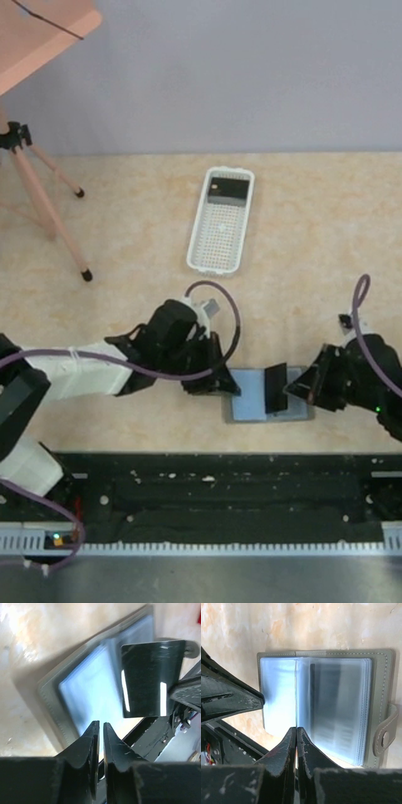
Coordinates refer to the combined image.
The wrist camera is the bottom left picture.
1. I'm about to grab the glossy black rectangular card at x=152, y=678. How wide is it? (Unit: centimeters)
It measures about 5.3 cm.
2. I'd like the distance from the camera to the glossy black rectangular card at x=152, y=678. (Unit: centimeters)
Depth: 17.1 cm.
